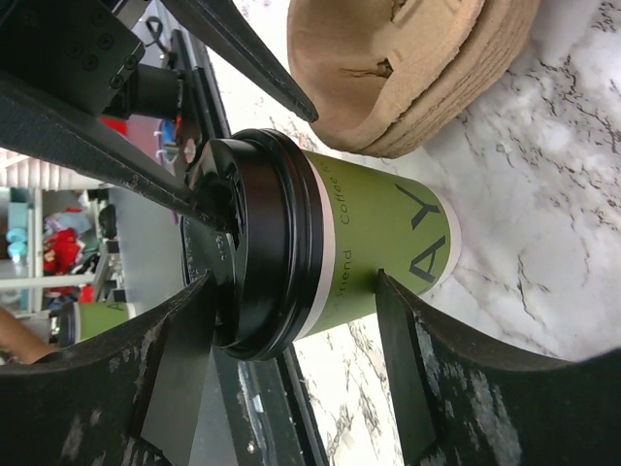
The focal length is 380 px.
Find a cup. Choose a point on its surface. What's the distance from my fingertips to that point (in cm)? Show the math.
Where the fingertips would meet: pixel (297, 285), depth ≈ 14.9 cm
Cup: pixel (322, 220), depth ≈ 12.1 cm
Forward = object depth − fingertip depth = 12.1 − 14.9 = -2.8 cm
Right of the fingertips ≈ 0.9 cm
Down from the fingertips ≈ -2.4 cm
Distance = √(forward² + right² + down²) = √((-2.8)² + 0.9² + (-2.4)²) = 3.8 cm
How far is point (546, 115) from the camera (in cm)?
16.2
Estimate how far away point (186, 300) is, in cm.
11.5
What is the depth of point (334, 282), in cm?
12.7
